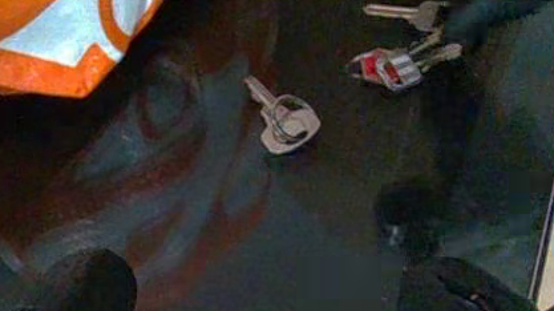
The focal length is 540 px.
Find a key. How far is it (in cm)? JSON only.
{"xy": [421, 16], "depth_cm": 26.6}
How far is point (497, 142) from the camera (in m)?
0.234
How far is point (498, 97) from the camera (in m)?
0.242
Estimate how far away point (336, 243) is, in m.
0.224
